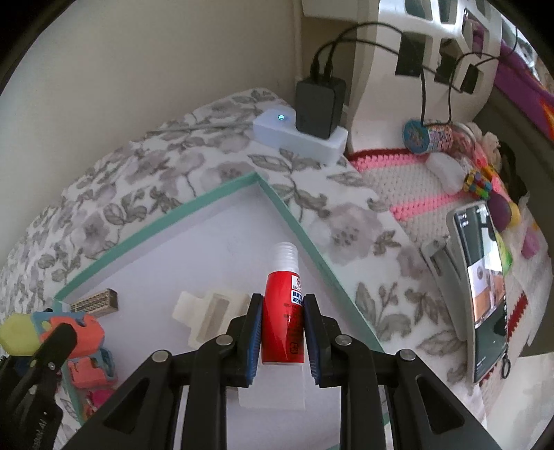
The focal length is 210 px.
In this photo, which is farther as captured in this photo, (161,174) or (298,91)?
(161,174)

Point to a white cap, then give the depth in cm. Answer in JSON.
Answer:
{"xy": [285, 257], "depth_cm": 12.2}

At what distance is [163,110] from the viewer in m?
0.320

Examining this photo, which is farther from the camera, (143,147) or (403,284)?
(143,147)

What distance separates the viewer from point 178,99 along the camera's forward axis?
1.046 ft

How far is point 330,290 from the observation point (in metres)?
0.159

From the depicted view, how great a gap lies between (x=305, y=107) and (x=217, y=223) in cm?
14.8

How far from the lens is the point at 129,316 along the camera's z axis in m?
0.158

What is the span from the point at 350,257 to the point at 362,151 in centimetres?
15.6

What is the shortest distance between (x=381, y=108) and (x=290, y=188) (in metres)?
0.161

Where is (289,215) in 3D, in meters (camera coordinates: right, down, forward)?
(0.007, -0.023, 0.171)

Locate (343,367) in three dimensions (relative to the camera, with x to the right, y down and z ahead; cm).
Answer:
(2.2, 4.4, 6.5)

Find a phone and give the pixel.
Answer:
(485, 287)

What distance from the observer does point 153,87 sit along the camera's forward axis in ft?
0.891

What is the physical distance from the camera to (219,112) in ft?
1.006

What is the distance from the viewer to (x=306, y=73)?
35.4cm

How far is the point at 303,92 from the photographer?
0.170 metres

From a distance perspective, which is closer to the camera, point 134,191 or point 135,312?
point 135,312

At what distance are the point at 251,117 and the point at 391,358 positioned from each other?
0.344m
